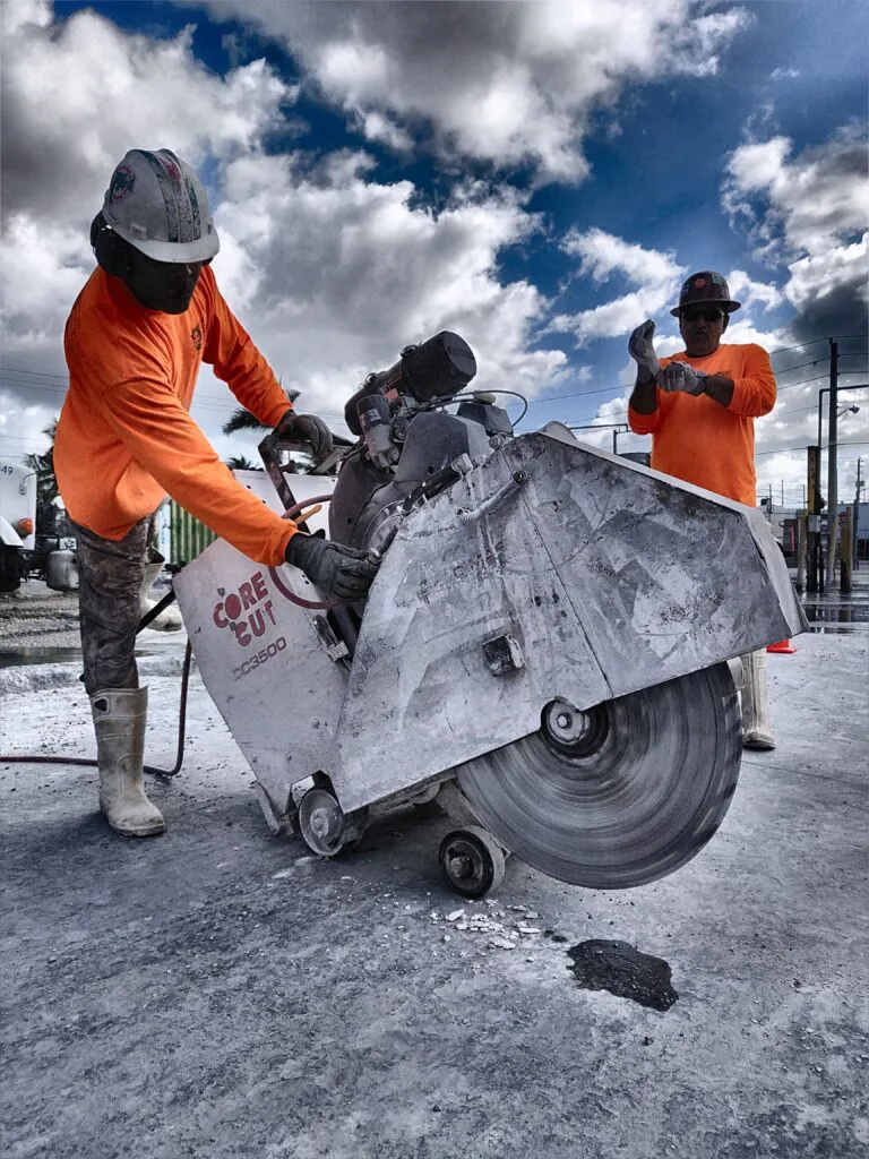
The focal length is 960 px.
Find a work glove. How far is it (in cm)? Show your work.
Location: (333, 567)
Edges: (289, 543), (370, 585)
Size in the image = sqrt((370 - 289)**2 + (585 - 543)**2) = 91 px
Real size ~ 20.2 cm
Distance from the camera = focal length * real size / size in the image = 960 * 20.2 / 91 = 213.1 cm
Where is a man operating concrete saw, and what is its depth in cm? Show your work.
Location: (161, 441)
Edges: (147, 835), (165, 149)
Size in the image = sqrt((165 - 147)**2 + (835 - 149)**2) = 686 px
Real size ~ 173.7 cm
Distance from the camera = focal length * real size / size in the image = 960 * 173.7 / 686 = 243.1 cm
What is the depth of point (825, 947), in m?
1.993
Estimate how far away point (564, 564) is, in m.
1.931
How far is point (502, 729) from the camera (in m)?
1.994
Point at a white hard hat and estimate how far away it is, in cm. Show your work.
Location: (161, 207)
Edges: (121, 161), (207, 259)
Size in the image = sqrt((207 - 121)**2 + (259 - 161)**2) = 130 px
Real size ~ 32.1 cm
Distance from the camera = focal length * real size / size in the image = 960 * 32.1 / 130 = 237.0 cm
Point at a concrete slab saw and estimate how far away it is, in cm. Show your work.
Location: (495, 642)
Edges: (175, 582), (731, 684)
Size in the image = sqrt((731 - 175)**2 + (684 - 582)**2) = 565 px
Real size ~ 118.6 cm
Distance from the camera = focal length * real size / size in the image = 960 * 118.6 / 565 = 201.5 cm
